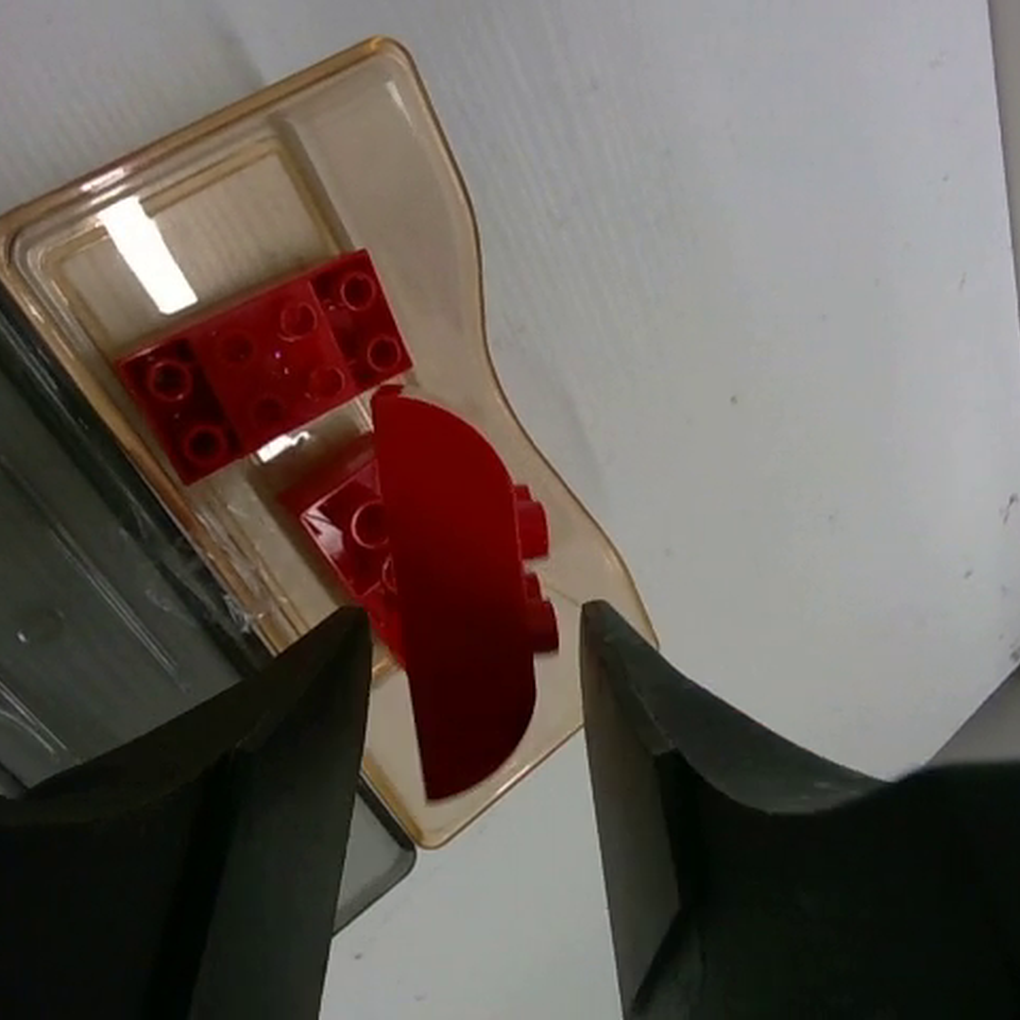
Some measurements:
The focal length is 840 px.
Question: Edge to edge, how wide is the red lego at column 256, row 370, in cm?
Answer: 3.1 centimetres

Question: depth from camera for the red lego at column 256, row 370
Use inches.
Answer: 7.6 inches

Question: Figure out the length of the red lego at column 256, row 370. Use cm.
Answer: 6.2 centimetres

